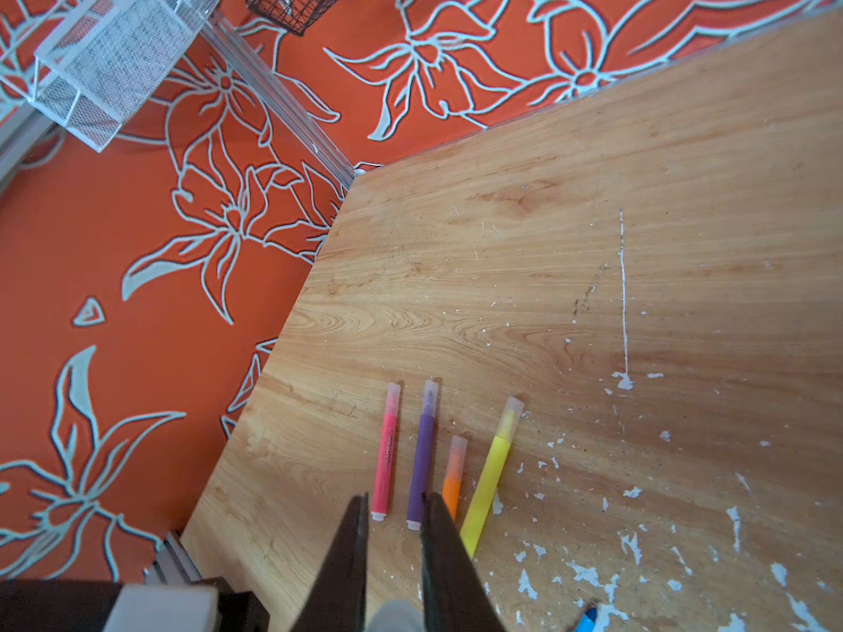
- hmm, the yellow pen seen at (480,505)... left of my hand or right?
- Should be right.
- Gripper needs to go left or right to reach the pink pen seen at (381,492)?
- Left, no doubt.
- Find the left/right offset of the pen cap seen at (512,410) relative to the tips of the gripper.
- 103 mm to the right, more or less.
- How far in the gripper's pointing direction does the pink pen seen at (381,492) lie beyond the fingertips?
- The pink pen seen at (381,492): 187 mm.
- For this image, determine the depth of the yellow pen seen at (480,505).
- 304 mm.
